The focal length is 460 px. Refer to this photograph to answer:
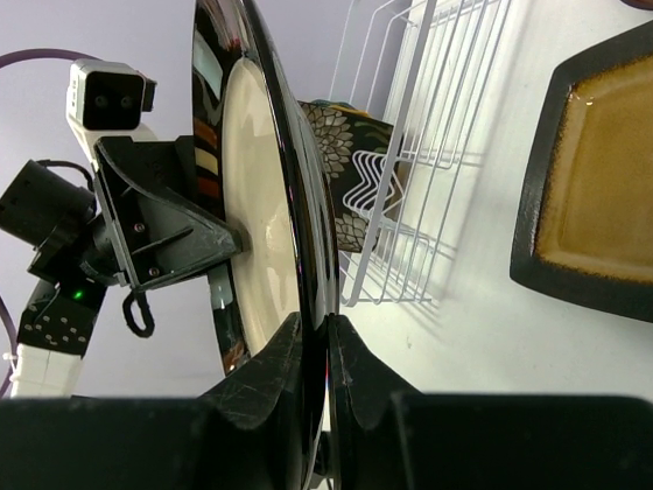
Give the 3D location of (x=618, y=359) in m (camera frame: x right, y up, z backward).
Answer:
(0.202, -0.079, -0.317)

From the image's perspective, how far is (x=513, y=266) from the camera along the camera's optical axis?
0.403 m

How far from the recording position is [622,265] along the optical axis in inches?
12.49

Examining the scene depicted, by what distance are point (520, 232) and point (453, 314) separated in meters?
0.145

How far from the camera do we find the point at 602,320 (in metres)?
0.335

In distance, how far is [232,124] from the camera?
243 millimetres

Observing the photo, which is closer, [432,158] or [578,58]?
[578,58]

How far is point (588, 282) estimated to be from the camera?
33.1 cm

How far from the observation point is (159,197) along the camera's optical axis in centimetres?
26.7

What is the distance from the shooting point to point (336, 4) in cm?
79.4

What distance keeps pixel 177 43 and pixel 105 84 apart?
498mm

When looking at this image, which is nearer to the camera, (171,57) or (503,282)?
(503,282)

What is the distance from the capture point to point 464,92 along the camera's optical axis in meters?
0.576

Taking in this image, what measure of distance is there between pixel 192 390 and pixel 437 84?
2.274 ft

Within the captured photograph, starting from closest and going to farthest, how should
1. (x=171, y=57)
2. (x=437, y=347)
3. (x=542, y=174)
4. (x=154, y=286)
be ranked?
(x=154, y=286)
(x=542, y=174)
(x=437, y=347)
(x=171, y=57)

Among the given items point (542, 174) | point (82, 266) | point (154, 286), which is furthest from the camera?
point (542, 174)

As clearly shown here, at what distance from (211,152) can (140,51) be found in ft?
1.825

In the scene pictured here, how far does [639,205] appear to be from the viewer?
1.041 ft

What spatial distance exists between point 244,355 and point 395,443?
0.243m

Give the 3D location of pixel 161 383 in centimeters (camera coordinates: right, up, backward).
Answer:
(-31.4, -26.3, -85.9)

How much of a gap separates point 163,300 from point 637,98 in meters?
0.739

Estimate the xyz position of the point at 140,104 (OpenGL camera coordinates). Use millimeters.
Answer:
(-134, 101, -328)

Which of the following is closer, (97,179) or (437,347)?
(97,179)
